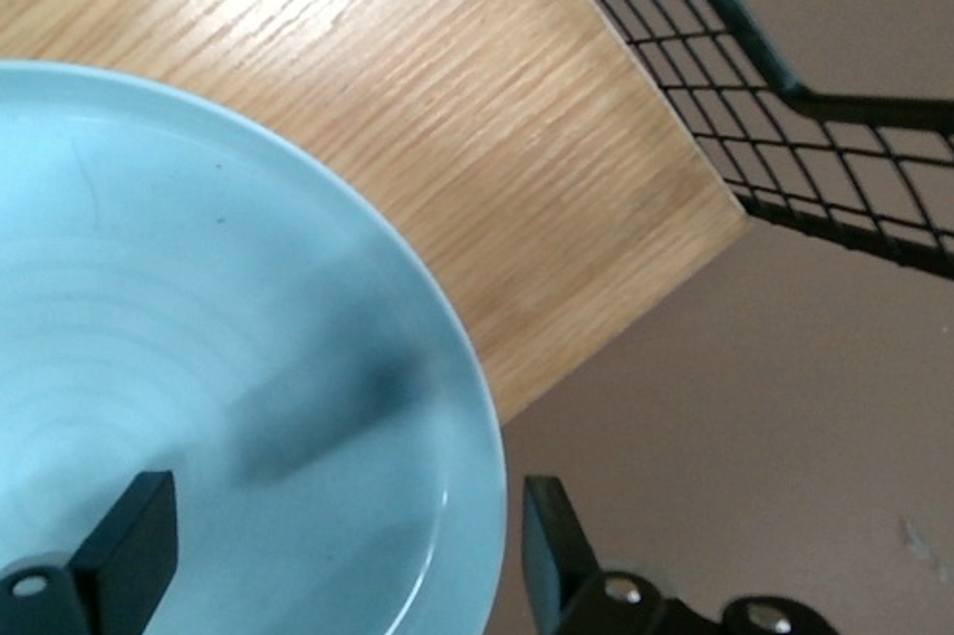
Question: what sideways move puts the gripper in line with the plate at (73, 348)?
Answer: 5.9 cm to the left.

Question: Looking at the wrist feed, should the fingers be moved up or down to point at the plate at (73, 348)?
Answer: Up.

